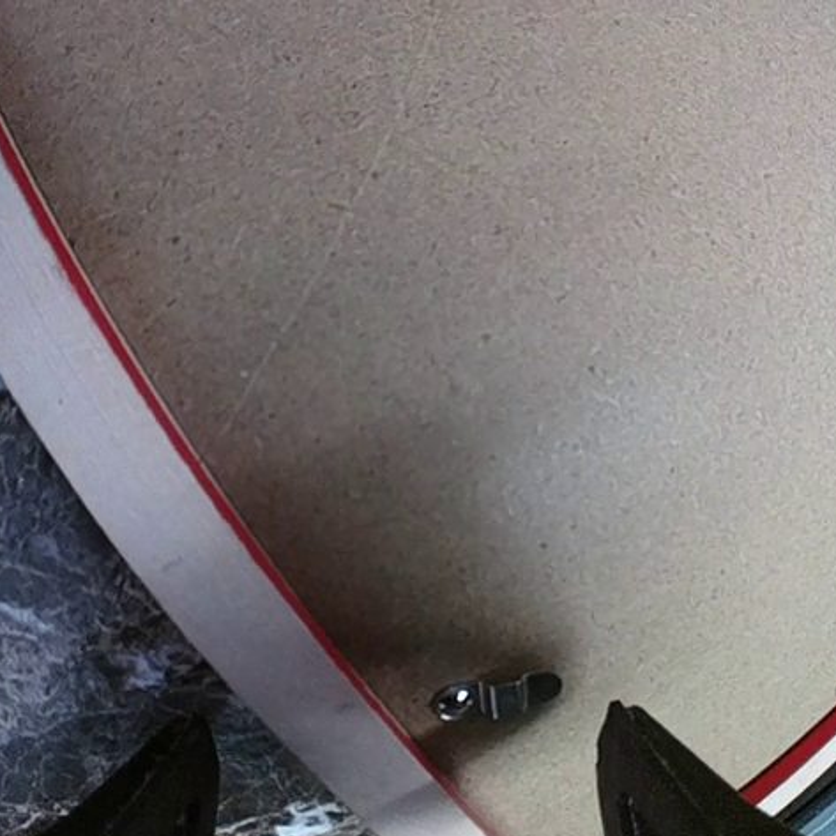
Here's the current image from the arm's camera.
The small metal turn clip at column 499, row 702 within 0.04 metres of the fingers' ends? Write 1 for yes and 0 for no. 1
